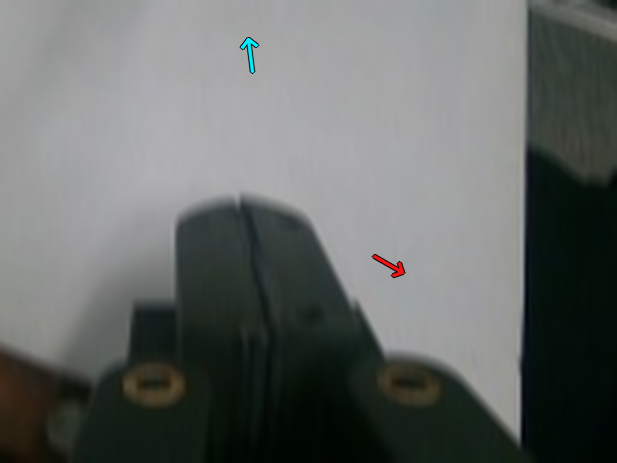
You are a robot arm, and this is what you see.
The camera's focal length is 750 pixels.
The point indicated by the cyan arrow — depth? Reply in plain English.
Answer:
The picture puts the point indicated by the cyan arrow at a depth of 5.5 inches.
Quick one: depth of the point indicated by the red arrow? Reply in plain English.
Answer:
Measured from the camera, the point indicated by the red arrow is 5.0 inches away.
